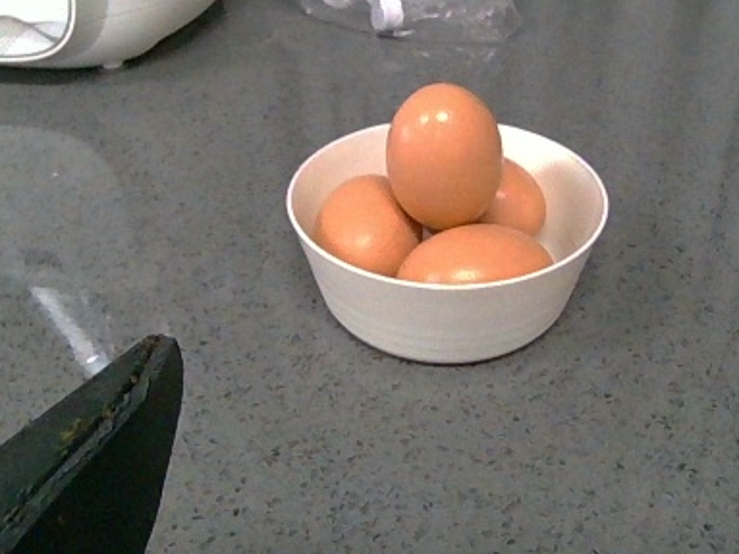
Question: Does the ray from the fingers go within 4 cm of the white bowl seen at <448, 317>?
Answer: No.

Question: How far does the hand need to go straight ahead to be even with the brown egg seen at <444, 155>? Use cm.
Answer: 15.8 cm.

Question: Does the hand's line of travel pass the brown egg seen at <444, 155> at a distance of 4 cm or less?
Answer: No.

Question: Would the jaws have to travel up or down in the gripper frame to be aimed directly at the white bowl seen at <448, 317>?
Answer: Down.

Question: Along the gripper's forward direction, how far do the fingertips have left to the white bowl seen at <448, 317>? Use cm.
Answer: 11.8 cm.

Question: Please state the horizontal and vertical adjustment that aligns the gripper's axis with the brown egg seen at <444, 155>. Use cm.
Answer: Right by 0.1 cm, then down by 5.2 cm.

